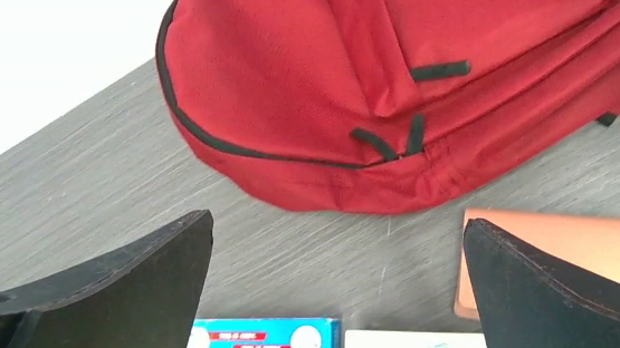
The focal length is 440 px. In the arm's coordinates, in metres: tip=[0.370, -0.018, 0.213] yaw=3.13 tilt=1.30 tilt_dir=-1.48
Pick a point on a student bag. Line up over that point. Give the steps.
Student bag: pixel (431, 48)
Spot straight below the gripper: (435, 297)
Error right in the picture ~ 0.021 m
Error up in the picture ~ 0.172 m
Picture right, in the arm's axes = (cos(yaw), sin(yaw)) = (cos(3.13), sin(3.13)) = (-1.000, 0.012)
Picture up, in the arm's axes = (-sin(yaw), cos(yaw)) = (-0.012, -1.000)
Move = error right * picture right + error up * picture up = 0.021 * (-1.000, 0.012) + 0.172 * (-0.012, -1.000) = (-0.023, -0.172) m
New position = tip + move = (0.370, -0.018) + (-0.023, -0.172) = (0.347, -0.190) m
Length of the move = sqrt((-0.023)**2 + (-0.172)**2) = 0.174 m
Already lined up (within 0.02 m)? 0.174 >= 0.02, so no
